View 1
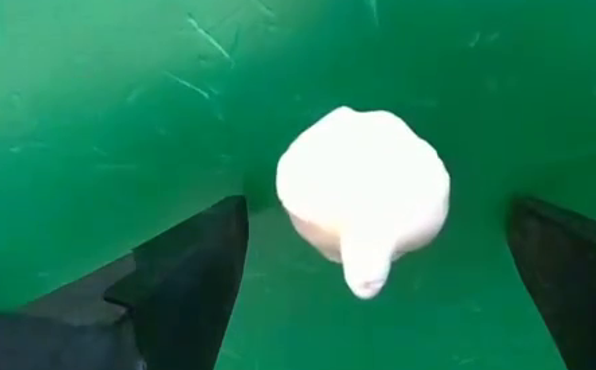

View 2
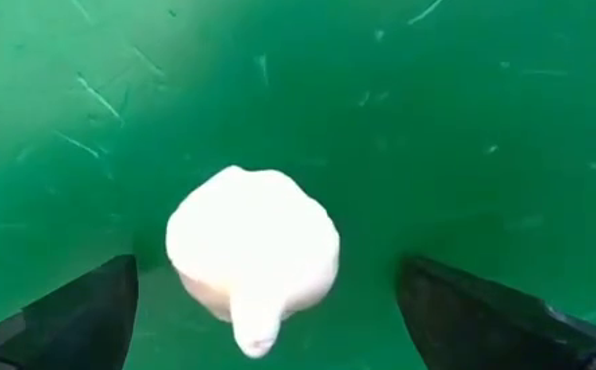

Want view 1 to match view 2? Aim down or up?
up
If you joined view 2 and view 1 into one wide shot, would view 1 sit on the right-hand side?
no
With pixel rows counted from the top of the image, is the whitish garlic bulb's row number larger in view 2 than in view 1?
yes
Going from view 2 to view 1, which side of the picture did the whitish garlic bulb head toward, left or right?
right
